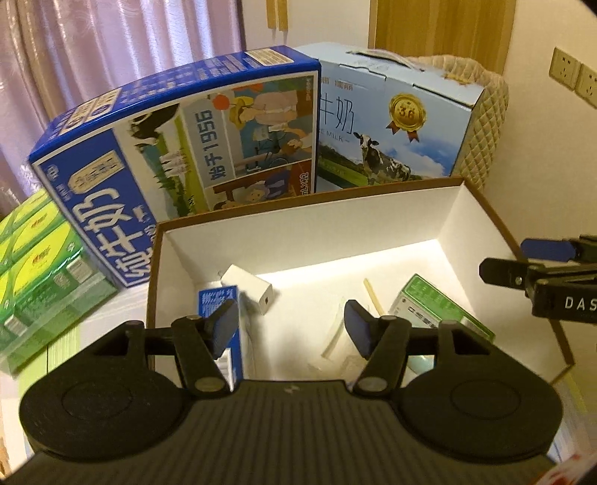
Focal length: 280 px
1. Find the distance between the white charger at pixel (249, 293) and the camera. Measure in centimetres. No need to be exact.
28 cm
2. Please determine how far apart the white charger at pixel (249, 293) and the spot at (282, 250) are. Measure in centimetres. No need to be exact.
6 cm
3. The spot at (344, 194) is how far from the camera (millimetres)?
268 mm
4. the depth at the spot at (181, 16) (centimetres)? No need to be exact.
73 cm
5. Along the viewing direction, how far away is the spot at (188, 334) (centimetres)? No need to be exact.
9 cm
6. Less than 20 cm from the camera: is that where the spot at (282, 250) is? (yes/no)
No
